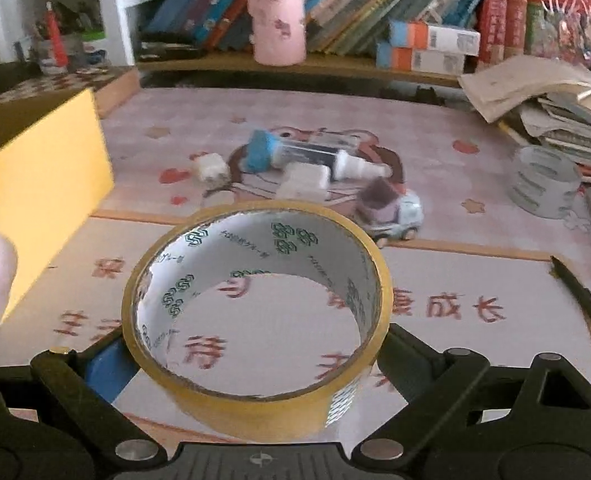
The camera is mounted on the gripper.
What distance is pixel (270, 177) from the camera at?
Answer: 43.0 centimeters.
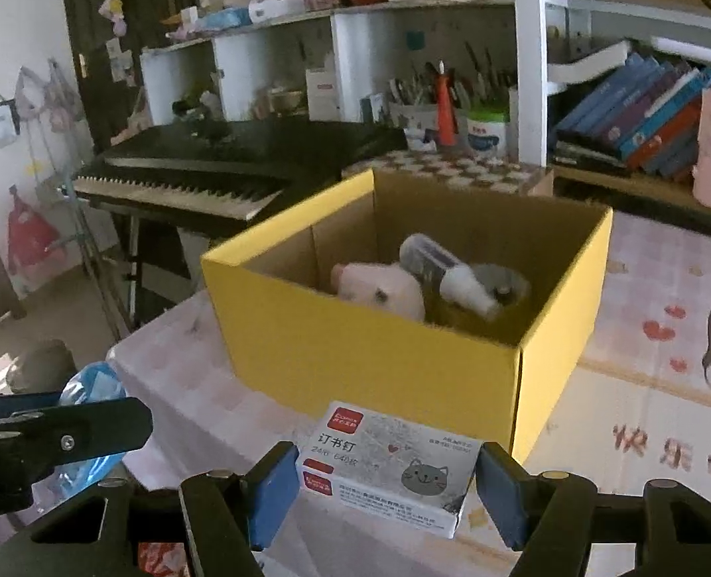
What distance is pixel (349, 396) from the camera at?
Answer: 30.4 centimeters.
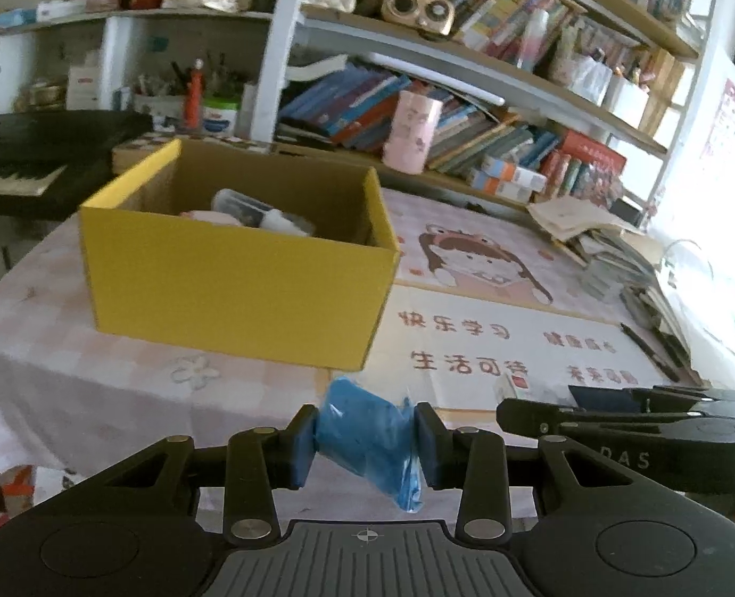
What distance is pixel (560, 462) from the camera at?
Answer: 7.7 centimeters.
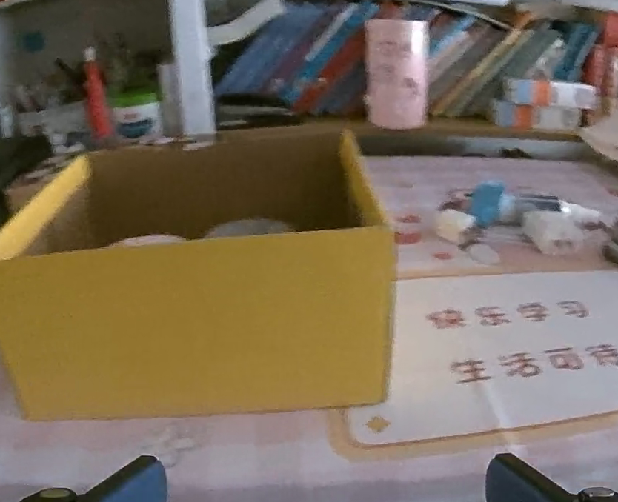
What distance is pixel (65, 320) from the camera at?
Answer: 28.3 centimeters.
